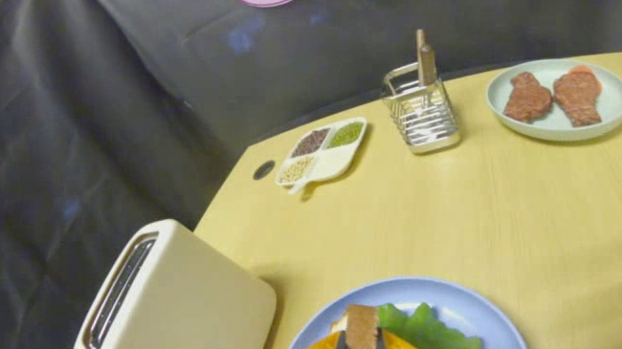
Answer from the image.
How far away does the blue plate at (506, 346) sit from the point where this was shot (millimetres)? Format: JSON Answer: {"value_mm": 149}
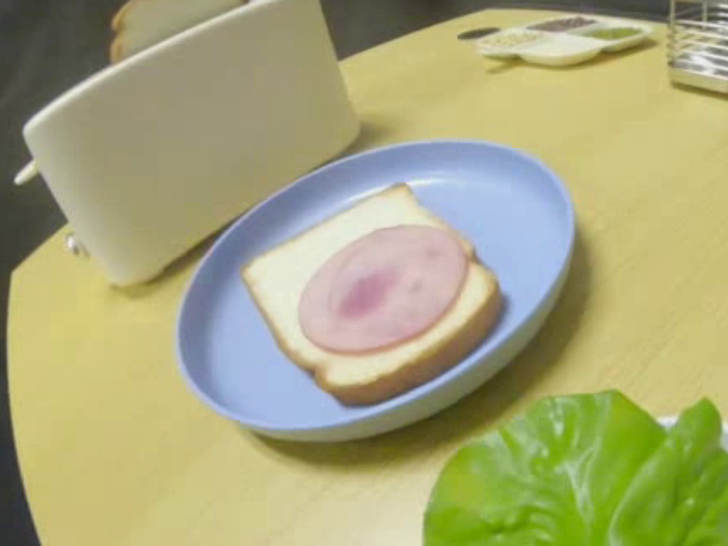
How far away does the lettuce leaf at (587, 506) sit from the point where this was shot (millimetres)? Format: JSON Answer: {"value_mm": 131}
